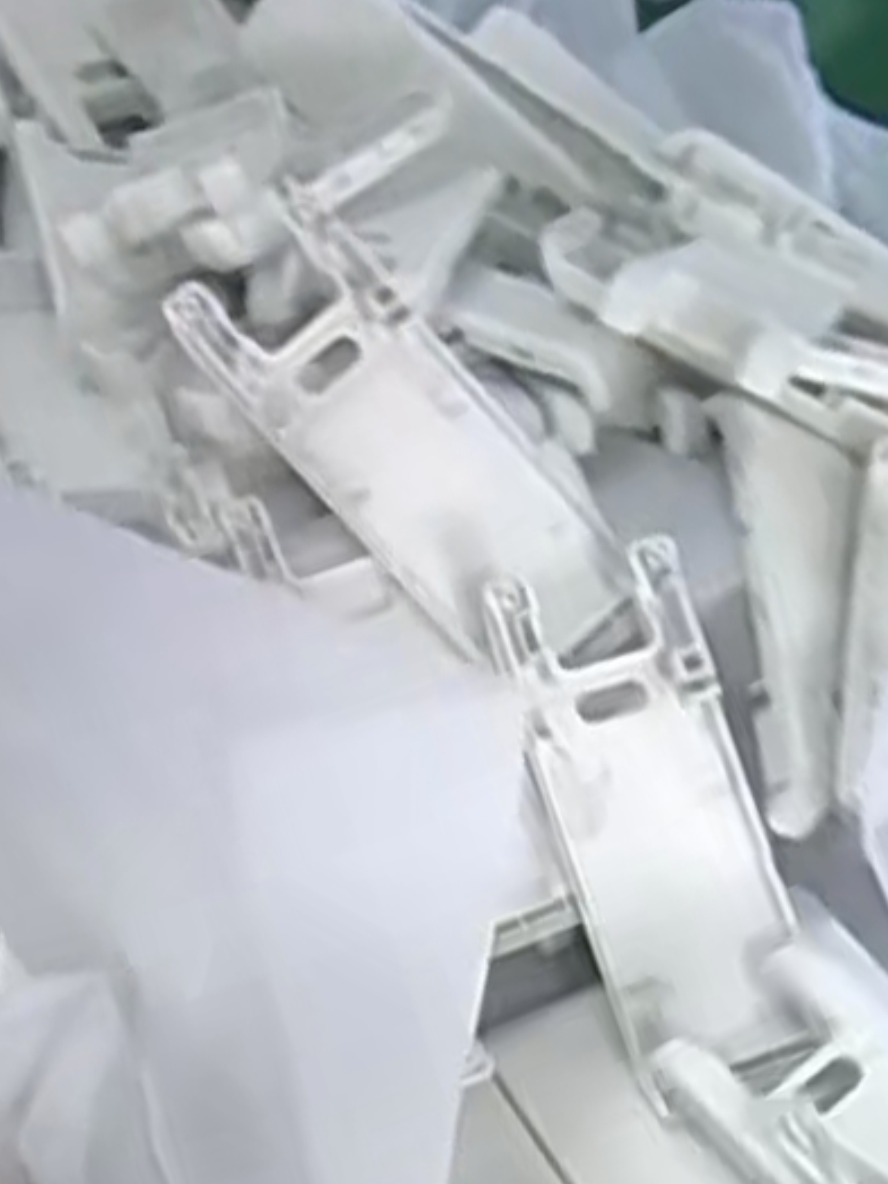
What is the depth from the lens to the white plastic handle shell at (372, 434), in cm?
33.3
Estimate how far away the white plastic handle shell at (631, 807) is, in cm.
32.1
